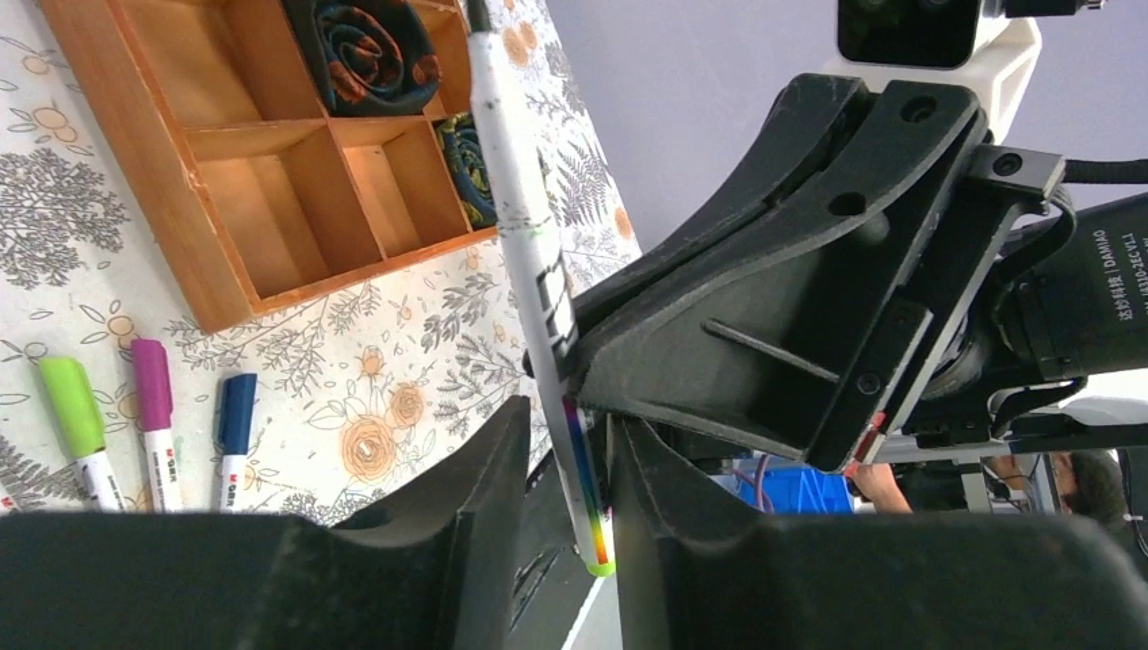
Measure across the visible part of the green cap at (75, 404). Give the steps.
Physical size ≈ 4.1 cm
Opposite edges: (58, 357), (93, 453)
Size in pixels = √((93 - 58)² + (453 - 357)²) = 102 px
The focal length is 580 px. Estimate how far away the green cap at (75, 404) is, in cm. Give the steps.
Distance from the camera = focal length · physical size / size in pixels = 580 · 4.1 / 102 = 23.3 cm
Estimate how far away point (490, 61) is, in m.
0.088
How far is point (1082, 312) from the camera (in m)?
0.183
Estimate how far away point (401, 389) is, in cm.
39.2
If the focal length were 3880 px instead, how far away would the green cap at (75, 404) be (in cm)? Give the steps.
Distance from the camera = focal length · physical size / size in pixels = 3880 · 4.1 / 102 = 156.0 cm
